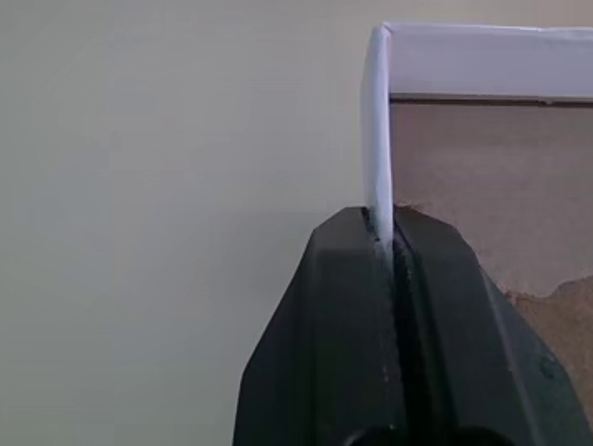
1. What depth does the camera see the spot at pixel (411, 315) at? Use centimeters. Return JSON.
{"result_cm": 6.6}
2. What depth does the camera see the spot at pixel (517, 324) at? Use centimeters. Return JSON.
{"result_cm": 6.7}
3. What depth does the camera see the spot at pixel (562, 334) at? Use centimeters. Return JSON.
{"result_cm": 10.0}
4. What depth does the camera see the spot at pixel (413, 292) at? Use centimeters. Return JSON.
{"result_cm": 6.9}
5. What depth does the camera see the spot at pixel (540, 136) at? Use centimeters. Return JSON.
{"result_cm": 11.7}
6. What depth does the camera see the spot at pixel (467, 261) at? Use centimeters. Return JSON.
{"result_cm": 7.3}
